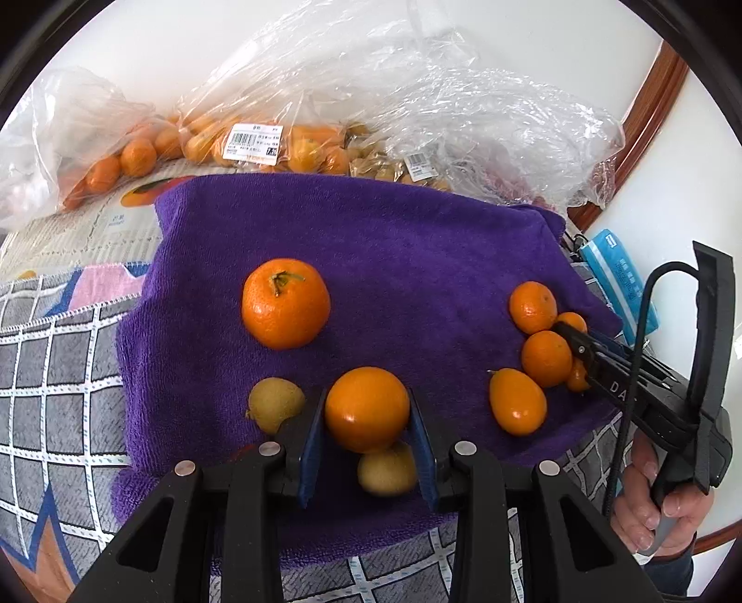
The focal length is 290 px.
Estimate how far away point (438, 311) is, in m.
0.181
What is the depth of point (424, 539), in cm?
10.8
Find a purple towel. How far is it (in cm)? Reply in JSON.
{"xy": [371, 259], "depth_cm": 18.8}
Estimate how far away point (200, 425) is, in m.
0.095
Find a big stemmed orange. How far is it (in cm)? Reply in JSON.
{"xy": [285, 304], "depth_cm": 11.4}
